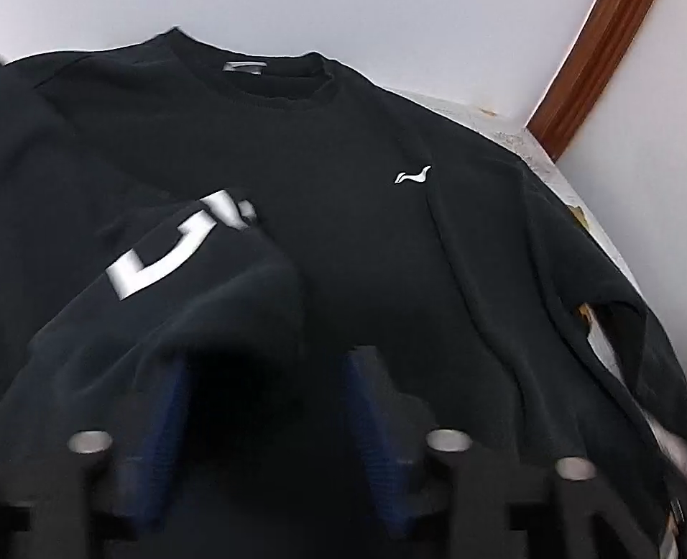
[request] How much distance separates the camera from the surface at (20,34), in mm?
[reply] 283 mm
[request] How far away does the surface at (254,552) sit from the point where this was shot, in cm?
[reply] 15.6 cm
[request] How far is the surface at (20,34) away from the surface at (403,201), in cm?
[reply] 38.8 cm
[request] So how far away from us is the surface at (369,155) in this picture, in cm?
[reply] 36.3 cm
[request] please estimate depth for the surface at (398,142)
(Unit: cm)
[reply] 38.1 cm
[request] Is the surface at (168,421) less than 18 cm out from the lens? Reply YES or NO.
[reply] YES
